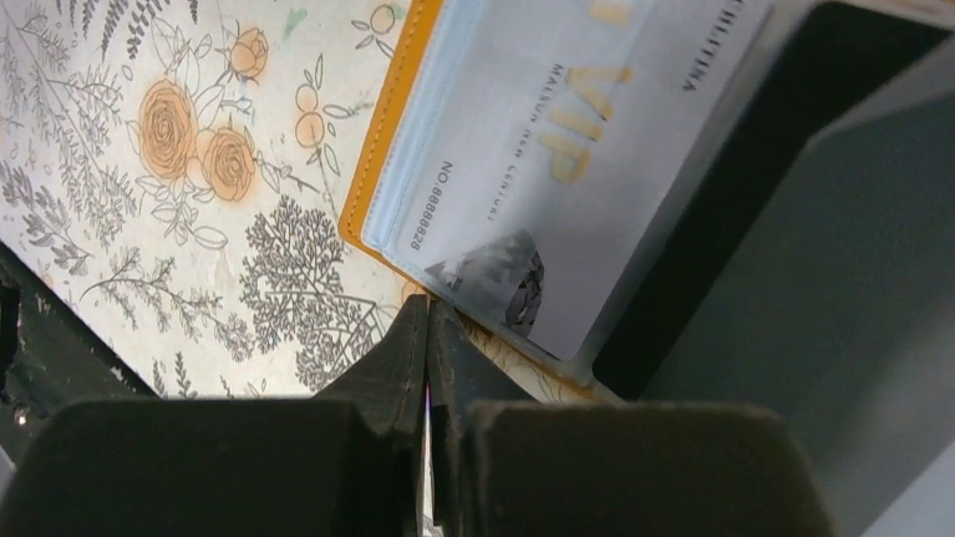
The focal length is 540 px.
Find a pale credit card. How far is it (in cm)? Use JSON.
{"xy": [619, 23], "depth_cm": 10.8}
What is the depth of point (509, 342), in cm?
13.0
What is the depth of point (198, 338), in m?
0.217
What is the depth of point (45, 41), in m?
0.260
